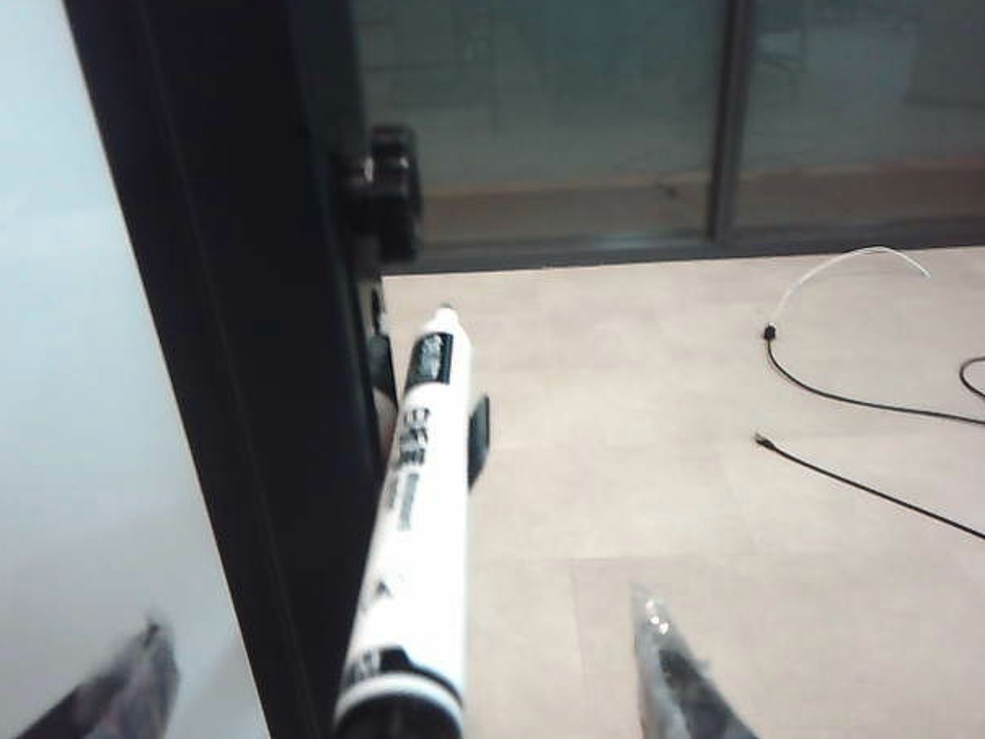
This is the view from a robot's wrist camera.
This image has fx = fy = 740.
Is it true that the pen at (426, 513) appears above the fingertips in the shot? yes
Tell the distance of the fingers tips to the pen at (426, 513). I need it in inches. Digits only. 0.9
